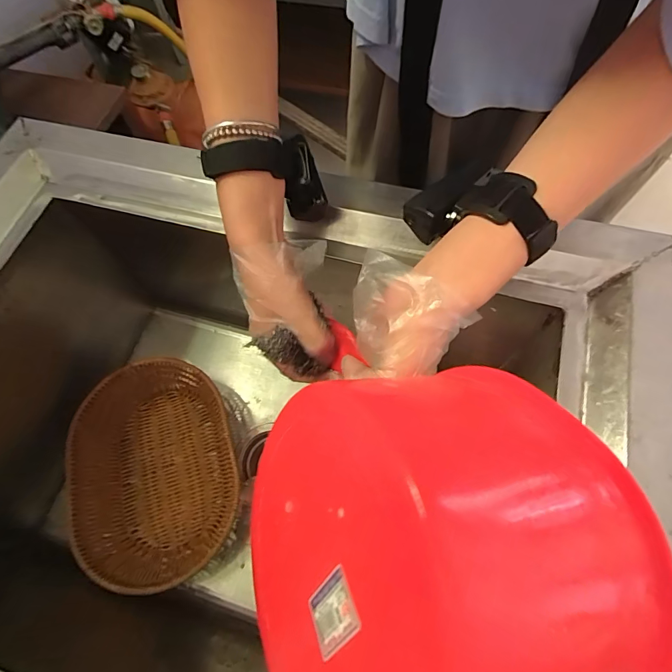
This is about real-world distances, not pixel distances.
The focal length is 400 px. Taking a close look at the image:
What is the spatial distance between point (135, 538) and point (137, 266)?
374 millimetres

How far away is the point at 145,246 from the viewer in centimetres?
59.2

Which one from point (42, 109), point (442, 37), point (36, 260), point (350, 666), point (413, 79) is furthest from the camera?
point (42, 109)

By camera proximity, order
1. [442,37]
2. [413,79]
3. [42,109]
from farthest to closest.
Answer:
1. [42,109]
2. [413,79]
3. [442,37]

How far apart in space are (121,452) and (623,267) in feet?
2.051

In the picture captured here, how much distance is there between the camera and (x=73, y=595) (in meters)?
0.547

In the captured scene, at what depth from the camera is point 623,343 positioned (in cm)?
31.8

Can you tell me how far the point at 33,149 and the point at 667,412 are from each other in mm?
655

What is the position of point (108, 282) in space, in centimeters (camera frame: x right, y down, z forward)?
(-31.6, -7.4, 55.4)

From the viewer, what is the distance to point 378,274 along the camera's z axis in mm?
256

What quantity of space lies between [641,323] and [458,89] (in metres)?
0.259

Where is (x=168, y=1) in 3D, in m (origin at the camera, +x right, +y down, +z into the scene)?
(-0.338, -0.675, 0.805)

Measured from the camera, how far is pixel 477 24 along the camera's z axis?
326 mm

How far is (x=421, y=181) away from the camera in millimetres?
500

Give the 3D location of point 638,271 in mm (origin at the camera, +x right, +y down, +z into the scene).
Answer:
(256, -55, 337)

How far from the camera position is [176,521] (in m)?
0.525

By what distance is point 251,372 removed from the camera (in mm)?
611

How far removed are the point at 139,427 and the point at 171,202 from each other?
0.331m

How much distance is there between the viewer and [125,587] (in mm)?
450

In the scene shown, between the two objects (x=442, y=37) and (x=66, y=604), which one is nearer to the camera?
(x=442, y=37)

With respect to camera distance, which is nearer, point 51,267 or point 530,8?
point 530,8

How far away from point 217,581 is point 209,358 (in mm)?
306

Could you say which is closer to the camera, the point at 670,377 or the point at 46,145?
the point at 670,377
